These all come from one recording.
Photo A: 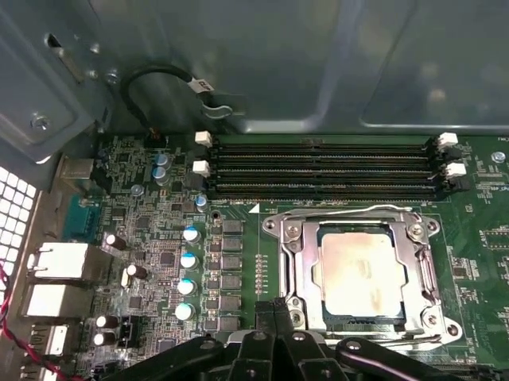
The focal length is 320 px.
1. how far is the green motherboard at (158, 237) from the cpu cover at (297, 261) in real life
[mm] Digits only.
81
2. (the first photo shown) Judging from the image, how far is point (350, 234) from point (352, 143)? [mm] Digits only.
64
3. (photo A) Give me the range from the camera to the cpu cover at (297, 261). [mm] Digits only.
171
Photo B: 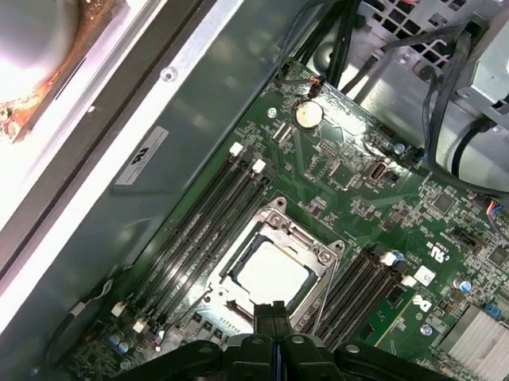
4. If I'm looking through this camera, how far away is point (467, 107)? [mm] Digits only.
249
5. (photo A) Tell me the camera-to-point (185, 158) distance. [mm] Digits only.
203
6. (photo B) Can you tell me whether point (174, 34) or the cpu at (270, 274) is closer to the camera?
point (174, 34)
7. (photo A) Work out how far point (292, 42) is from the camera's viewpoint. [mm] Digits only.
146
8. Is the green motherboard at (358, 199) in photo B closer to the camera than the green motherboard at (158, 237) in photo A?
no
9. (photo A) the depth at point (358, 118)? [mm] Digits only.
195
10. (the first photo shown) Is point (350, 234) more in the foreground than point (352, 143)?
yes
